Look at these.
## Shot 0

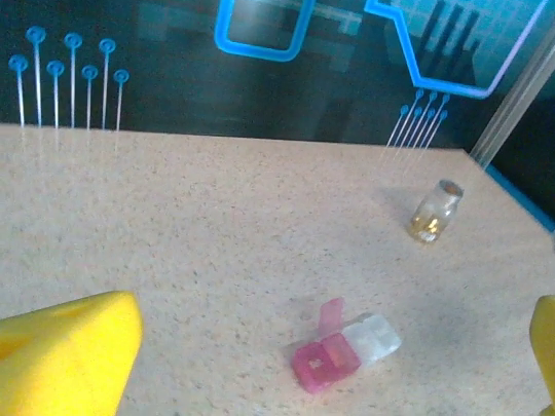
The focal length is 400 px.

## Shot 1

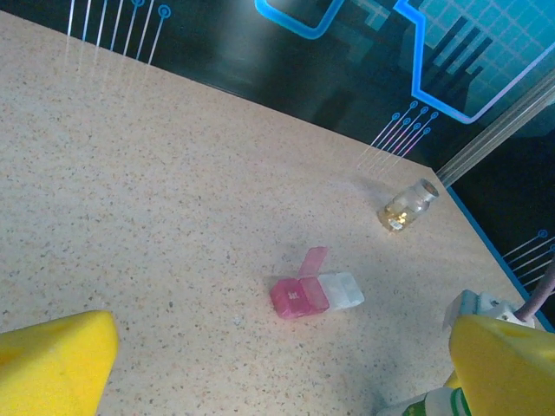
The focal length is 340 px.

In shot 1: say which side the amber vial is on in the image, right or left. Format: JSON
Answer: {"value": "right"}
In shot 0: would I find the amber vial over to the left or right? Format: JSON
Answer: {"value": "right"}
